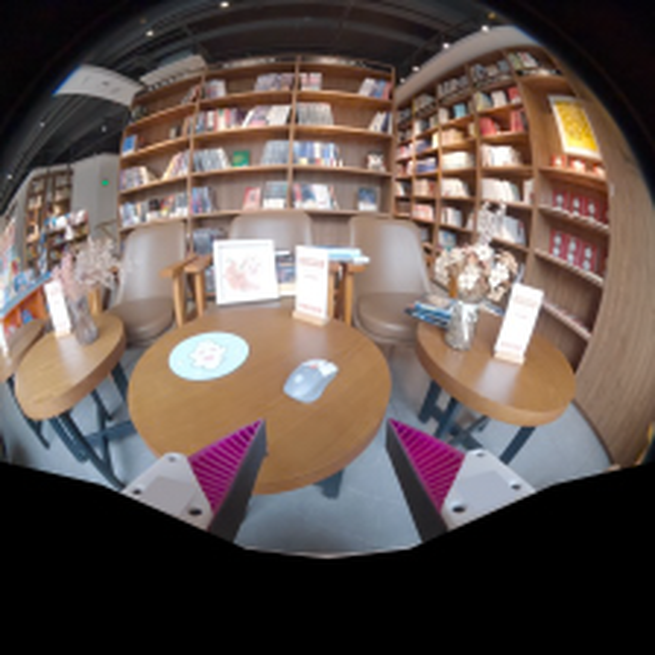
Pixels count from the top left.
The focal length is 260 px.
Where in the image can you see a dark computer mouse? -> can't see any dark computer mouse
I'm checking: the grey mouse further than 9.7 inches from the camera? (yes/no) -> yes
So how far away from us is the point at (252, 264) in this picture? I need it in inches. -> 44.2 inches
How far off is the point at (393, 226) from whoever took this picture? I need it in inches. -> 53.0 inches
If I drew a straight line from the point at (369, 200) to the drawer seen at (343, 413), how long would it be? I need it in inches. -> not found
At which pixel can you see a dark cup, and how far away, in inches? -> dark cup not visible
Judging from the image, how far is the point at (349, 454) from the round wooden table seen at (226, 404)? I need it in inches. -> 9.3 inches
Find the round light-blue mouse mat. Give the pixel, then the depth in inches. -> (209, 358), 21.7 inches
